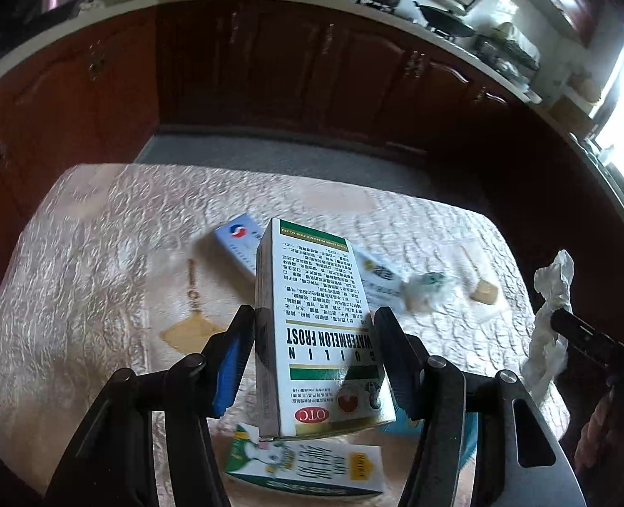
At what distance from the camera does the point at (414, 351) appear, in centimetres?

About 8.3 centimetres.

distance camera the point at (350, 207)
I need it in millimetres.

About 348 millimetres.

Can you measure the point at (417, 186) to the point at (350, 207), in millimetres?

About 1193 millimetres.

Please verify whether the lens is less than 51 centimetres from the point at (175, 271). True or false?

True.

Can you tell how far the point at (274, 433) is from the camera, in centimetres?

About 7.2 centimetres.

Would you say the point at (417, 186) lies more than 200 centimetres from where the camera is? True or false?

False.

